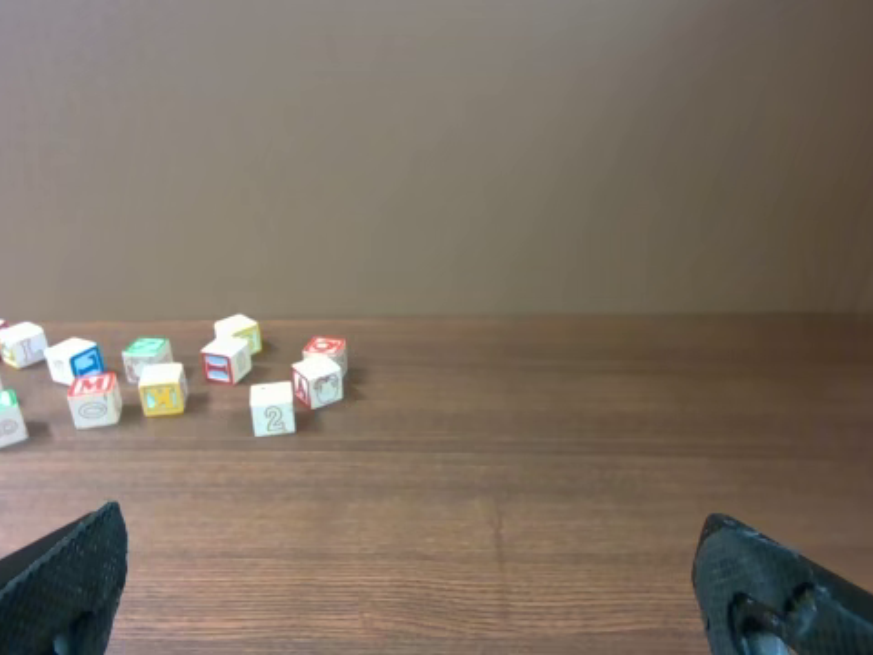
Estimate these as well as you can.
Prompt: Of two statements, 'the yellow-faced cube at pixel (164, 375) is left of the centre' and 'the yellow-faced cube at pixel (164, 375) is right of the centre', which is true, the first or the second? Return JSON.
Response: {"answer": "the first"}

Prompt: Suppose a robot must pull the pale soccer-ball cube at pixel (273, 412), not push it, so it ends up further off-centre in the image. Which side of the pale soccer-ball cube at pixel (273, 412) should the gripper hold, left or right? Return JSON.
Response: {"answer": "left"}

